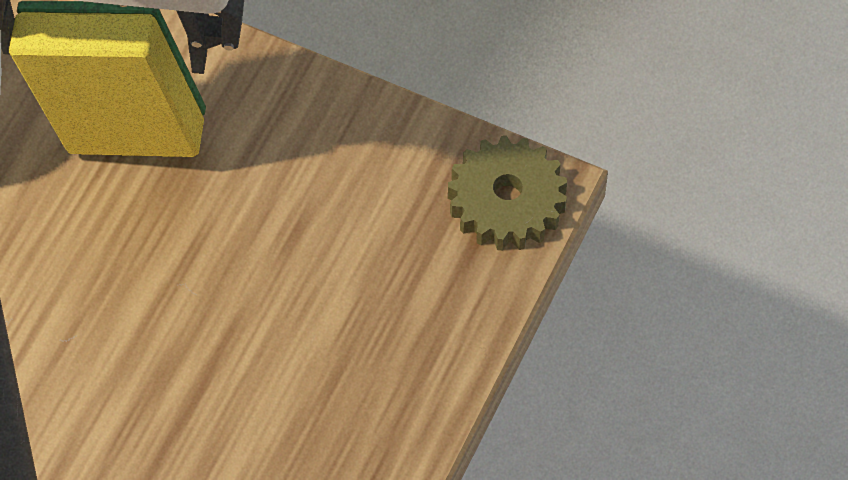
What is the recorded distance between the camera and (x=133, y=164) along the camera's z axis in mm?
1526

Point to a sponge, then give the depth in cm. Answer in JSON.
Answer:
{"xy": [108, 78], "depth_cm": 143.9}

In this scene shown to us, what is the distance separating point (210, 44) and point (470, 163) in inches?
6.51

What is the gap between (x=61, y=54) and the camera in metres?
1.423

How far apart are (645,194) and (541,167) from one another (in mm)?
723

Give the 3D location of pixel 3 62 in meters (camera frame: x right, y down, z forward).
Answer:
(-0.214, -0.090, 1.554)

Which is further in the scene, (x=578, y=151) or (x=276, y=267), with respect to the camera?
(x=578, y=151)

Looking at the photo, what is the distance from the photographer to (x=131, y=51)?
4.646ft

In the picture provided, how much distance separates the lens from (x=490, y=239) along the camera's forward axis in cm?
150.6

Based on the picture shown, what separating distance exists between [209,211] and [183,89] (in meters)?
0.071

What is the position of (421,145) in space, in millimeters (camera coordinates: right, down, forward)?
(-1, -47, 1533)

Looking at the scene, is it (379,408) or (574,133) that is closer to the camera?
(379,408)

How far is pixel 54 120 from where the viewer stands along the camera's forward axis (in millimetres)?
1486

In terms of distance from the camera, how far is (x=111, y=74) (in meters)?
1.435

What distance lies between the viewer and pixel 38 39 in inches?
56.18

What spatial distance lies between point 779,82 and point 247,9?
15.87 inches

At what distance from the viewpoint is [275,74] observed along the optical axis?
155.2 cm

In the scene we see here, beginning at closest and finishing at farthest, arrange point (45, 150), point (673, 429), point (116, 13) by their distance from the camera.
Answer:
1. point (116, 13)
2. point (45, 150)
3. point (673, 429)
